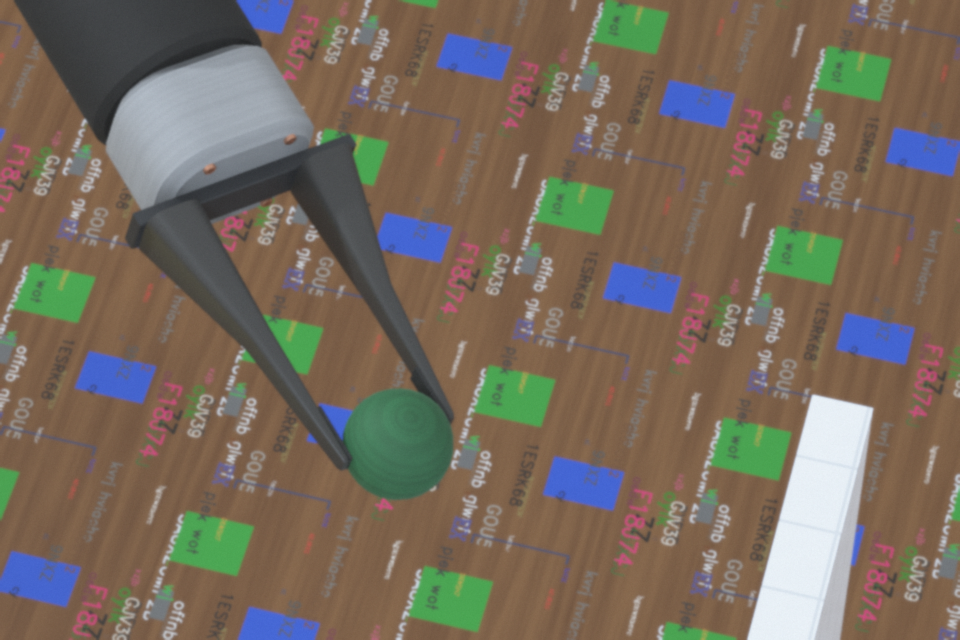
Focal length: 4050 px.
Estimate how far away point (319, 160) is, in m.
1.48
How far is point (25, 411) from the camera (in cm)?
264.5
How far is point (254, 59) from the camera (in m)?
1.48
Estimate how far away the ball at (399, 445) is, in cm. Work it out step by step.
Actual size: about 4.0 cm
Edge pixels: (387, 389), (410, 498)
Apparent size = sqrt((410 - 387)^2 + (498 - 389)^2) = 111 px
Distance from the camera = focal length * actual size / apparent size = 4050 * 4.0 / 111 = 145.9 cm
